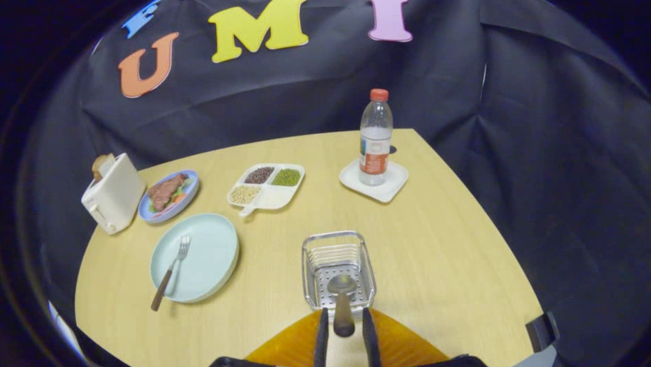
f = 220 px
Query: From the camera, how far is the spot at [482, 139]?
Result: Around 753 mm
Query: Locate the pale wooden table and estimate the distance from the camera (millimetres). If something is missing from the image, reply missing.
Result: [444, 251], 317 mm
